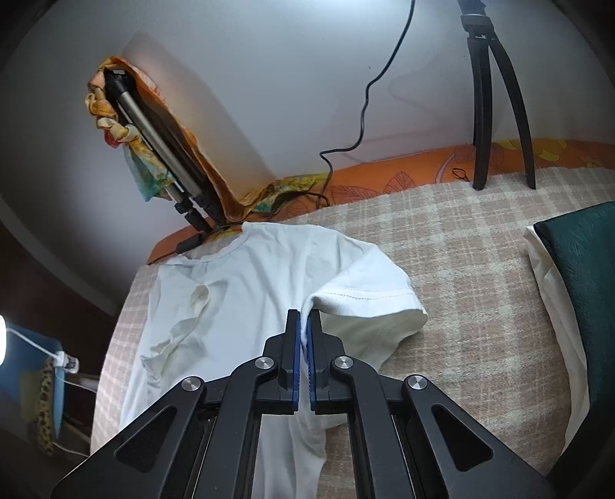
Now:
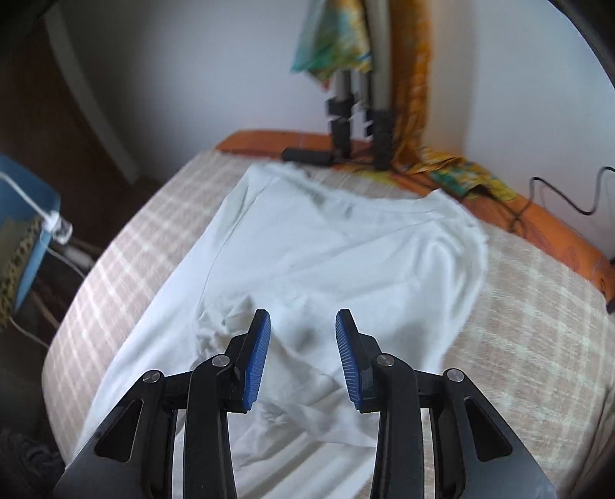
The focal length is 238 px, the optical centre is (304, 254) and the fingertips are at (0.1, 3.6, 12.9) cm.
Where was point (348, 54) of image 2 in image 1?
[159, 178]
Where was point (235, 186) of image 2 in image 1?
[154, 284]
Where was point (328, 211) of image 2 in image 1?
[195, 274]
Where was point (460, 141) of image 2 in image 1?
[267, 171]
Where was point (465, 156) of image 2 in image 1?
[276, 178]
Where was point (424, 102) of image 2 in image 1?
[215, 173]
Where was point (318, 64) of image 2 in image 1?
[154, 190]
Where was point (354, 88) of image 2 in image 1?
[181, 190]
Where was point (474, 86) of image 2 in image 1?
[241, 133]
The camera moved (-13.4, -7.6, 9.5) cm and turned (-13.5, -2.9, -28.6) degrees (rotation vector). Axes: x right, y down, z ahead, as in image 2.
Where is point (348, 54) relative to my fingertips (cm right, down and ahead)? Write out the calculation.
Match in image 1: (159, 178)
Lens distortion: too large to triangulate
Estimated depth ≈ 14.0 cm
Right of the camera ≈ 3.7 cm
Down from the camera ≈ -16.5 cm
Offset = (right, down, depth) − fingertips = (3.7, -16.5, 14.0) − (0.1, 3.6, 12.9) = (3.6, -20.1, 1.1) cm
Between the fingers? no
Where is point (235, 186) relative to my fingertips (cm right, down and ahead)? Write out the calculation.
Match in image 1: (154, 284)
Lens distortion: too large to triangulate
Estimated depth ≈ 25.1 cm
Right of the camera ≈ -7.7 cm
Down from the camera ≈ -7.7 cm
Offset = (right, down, depth) − fingertips = (-7.7, -7.7, 25.1) − (0.1, 3.6, 12.9) = (-7.8, -11.3, 12.2) cm
Between the fingers? no
